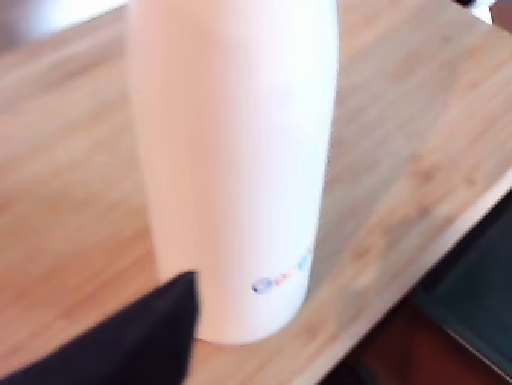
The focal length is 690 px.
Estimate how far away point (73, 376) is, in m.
0.091
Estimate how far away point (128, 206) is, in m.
0.354
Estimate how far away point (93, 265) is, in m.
0.329
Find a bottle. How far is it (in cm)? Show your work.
Location: (231, 72)
Edge pixels: (126, 55), (338, 55)
Span in the image = 338 - 126 = 212 px
True span ≈ 6.4 cm
Depth = focal length * true span / span in the image = 690 * 6.4 / 212 = 20.8 cm
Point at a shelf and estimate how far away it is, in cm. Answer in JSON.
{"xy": [462, 116], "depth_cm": 42.7}
